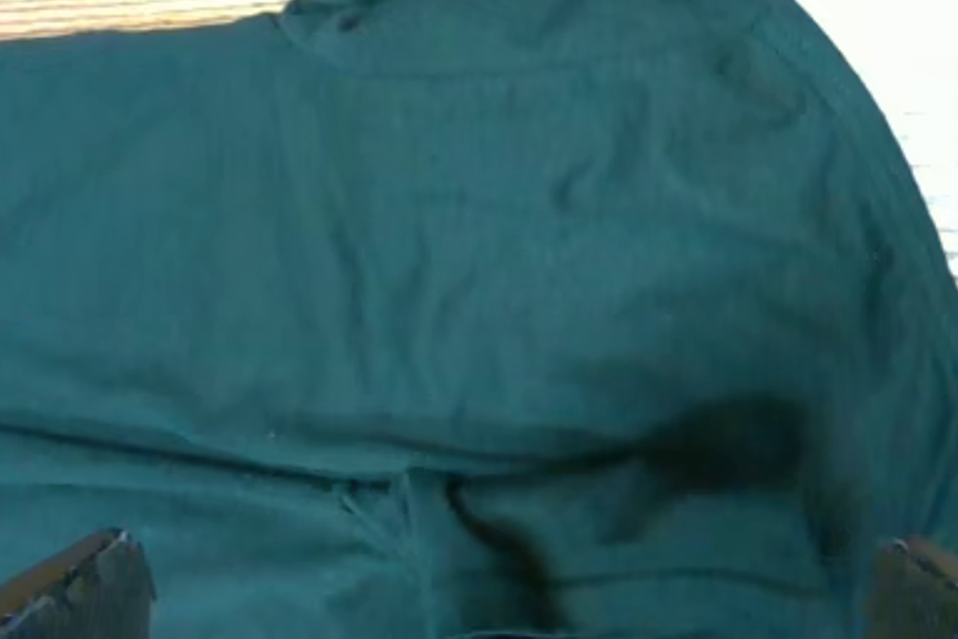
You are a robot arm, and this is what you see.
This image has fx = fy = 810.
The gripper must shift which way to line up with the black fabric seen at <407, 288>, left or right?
Left.
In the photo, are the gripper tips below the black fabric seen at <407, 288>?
Yes.
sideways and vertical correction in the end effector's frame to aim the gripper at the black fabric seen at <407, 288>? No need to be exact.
0.04 meters left and 0.06 meters down.
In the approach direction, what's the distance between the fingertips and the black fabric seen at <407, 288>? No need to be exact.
0.20 meters.
